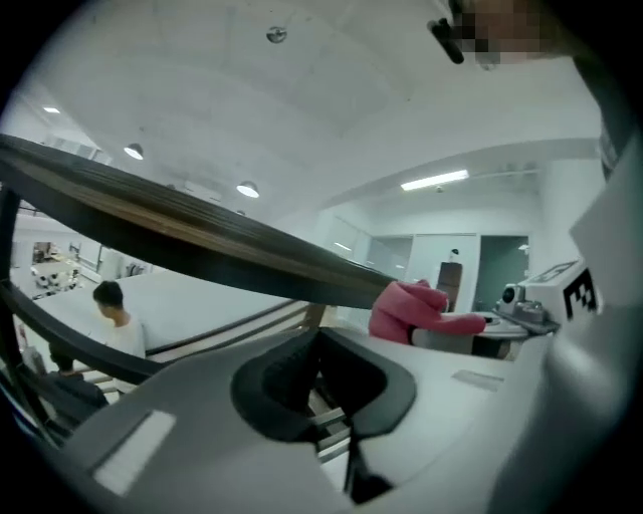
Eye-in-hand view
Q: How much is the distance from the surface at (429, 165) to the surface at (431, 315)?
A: roughly 147.2 centimeters
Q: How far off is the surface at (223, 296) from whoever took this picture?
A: Roughly 128.5 centimeters from the viewpoint.
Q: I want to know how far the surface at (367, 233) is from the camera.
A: Approximately 361.1 centimeters.
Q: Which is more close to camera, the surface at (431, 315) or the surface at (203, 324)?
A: The surface at (431, 315) is the nearer one.
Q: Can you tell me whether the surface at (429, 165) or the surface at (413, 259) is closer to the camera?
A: Going with the surface at (429, 165).
